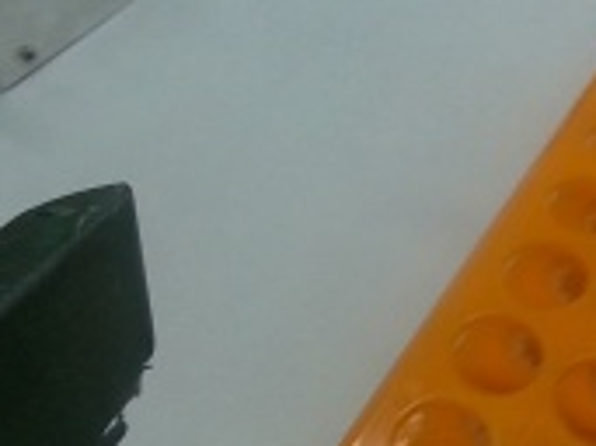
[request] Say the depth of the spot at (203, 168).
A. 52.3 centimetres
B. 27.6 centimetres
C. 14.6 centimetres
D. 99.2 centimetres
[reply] B
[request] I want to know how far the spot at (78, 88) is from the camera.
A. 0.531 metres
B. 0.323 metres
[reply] B
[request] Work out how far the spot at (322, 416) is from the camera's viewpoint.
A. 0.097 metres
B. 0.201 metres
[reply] B
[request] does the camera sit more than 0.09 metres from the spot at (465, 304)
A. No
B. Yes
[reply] B
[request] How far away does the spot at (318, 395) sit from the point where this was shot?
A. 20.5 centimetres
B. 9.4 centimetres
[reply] A
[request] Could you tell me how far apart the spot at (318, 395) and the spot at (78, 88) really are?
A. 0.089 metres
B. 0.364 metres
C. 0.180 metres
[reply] C
